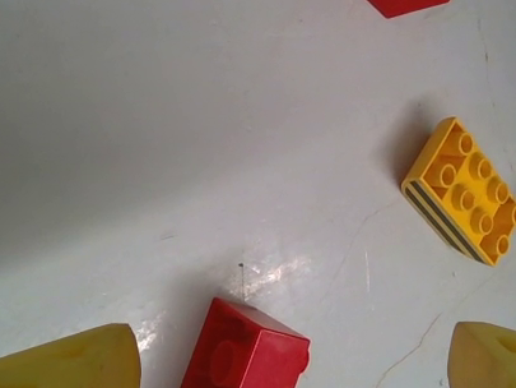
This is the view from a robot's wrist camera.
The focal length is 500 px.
**Question:** If the arm reached for the image centre instead of the yellow brick at (455, 188), which way would it need to shift to reach the yellow brick at (455, 188), left or right?
**Answer:** right

**Question:** If a pan meant to centre the yellow brick at (455, 188) went the right way but far too far, which edge of the view would the yellow brick at (455, 188) drift toward, left or right?
**Answer:** left

